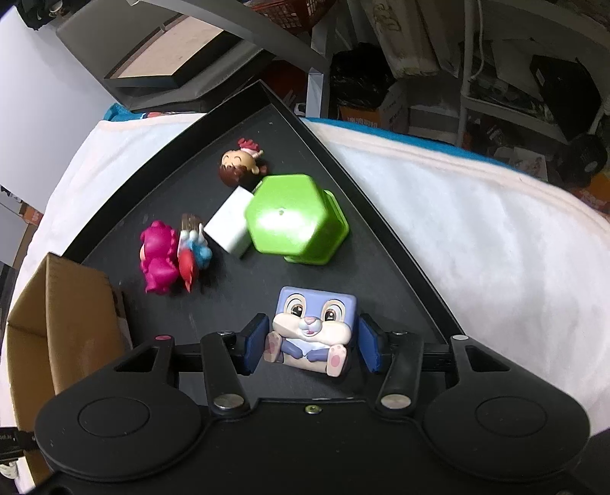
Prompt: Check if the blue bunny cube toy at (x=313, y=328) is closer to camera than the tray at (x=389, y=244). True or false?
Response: true

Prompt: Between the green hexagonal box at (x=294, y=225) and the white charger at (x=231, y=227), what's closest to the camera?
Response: the green hexagonal box

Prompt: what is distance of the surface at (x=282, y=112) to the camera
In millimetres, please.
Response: 269 millimetres

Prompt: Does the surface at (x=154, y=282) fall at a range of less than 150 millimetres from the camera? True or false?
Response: false

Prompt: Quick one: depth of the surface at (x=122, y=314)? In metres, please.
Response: 0.225 metres

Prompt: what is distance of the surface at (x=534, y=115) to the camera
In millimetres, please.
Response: 395 millimetres

